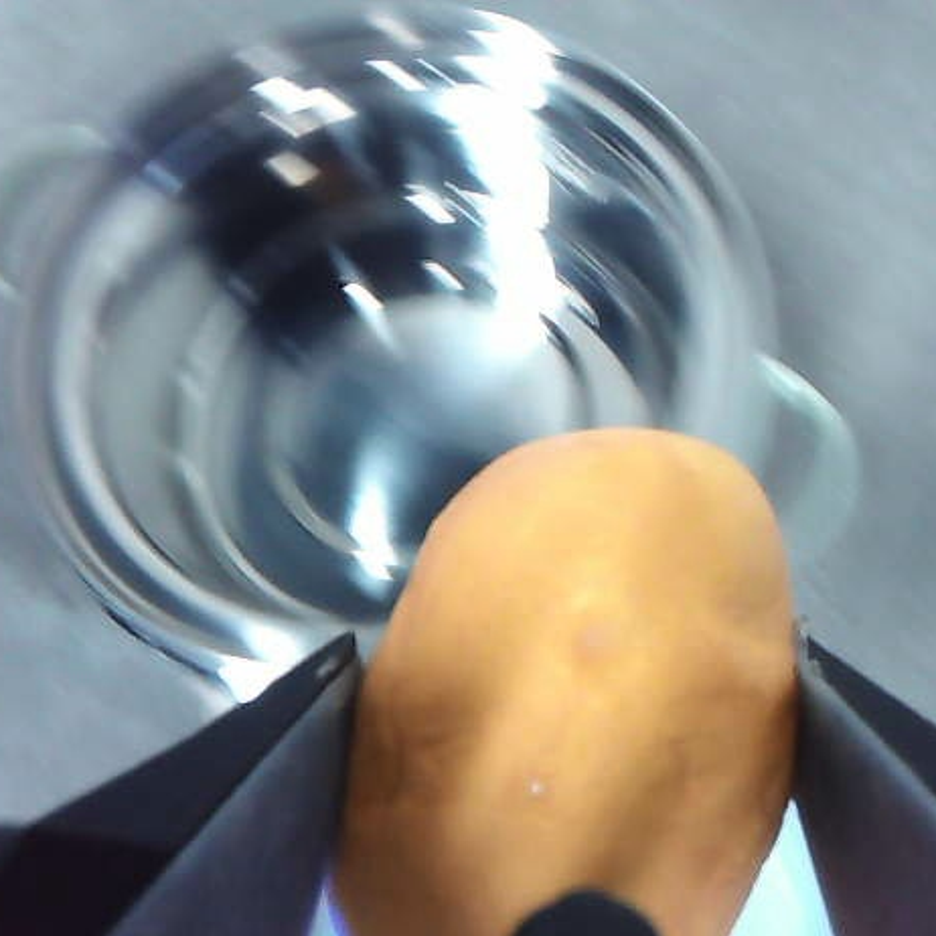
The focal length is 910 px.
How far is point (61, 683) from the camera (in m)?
0.388
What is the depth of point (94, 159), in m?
0.299
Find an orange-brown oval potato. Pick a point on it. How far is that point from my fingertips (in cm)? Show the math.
Where the fingertips would meet: at (570, 657), depth ≈ 13.4 cm
Orange-brown oval potato: at (576, 712), depth ≈ 9.5 cm
Ahead = object depth - fingertip depth = 9.5 - 13.4 = -3.9 cm
Right of the fingertips ≈ 0.1 cm
Down from the fingertips ≈ -0.2 cm
Distance = √(ahead² + right² + down²) = √((-3.9)² + 0.1² + (-0.2)²) = 3.9 cm
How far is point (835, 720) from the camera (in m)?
0.107
